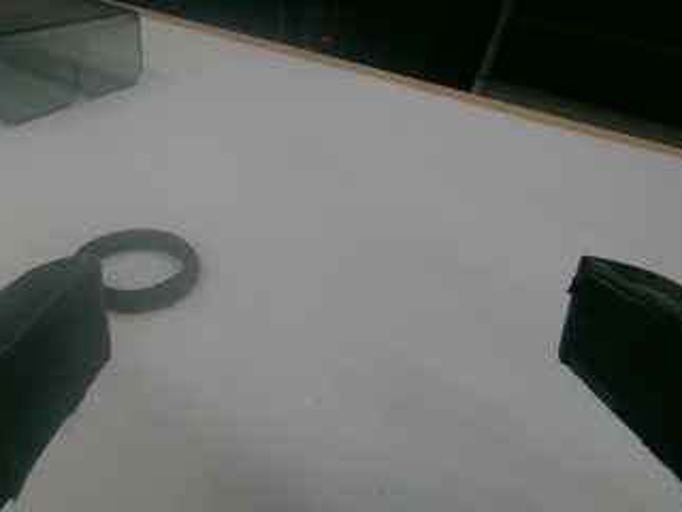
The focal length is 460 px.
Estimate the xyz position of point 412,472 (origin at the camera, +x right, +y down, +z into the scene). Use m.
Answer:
(0.020, 0.062, 0.135)

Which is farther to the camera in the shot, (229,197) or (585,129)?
(585,129)

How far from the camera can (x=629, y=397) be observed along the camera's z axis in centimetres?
7.5

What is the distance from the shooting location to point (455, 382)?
0.537ft

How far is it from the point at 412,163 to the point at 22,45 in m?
0.236

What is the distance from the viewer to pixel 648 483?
5.85 inches

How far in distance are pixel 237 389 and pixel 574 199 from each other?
0.237 m

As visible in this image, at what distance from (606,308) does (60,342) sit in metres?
0.086

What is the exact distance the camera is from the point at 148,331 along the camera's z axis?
0.155 meters

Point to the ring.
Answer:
[139, 267]

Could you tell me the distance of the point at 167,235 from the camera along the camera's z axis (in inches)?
7.81

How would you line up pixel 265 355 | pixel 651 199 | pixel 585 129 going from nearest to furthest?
pixel 265 355 < pixel 651 199 < pixel 585 129

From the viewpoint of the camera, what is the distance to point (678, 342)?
0.225ft

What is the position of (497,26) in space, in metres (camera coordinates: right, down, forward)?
(0.483, -0.714, 1.490)

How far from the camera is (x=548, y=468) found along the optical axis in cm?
14.5

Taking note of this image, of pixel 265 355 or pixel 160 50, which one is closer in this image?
pixel 265 355

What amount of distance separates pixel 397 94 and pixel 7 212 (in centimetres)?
30.2

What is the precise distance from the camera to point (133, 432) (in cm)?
12.7
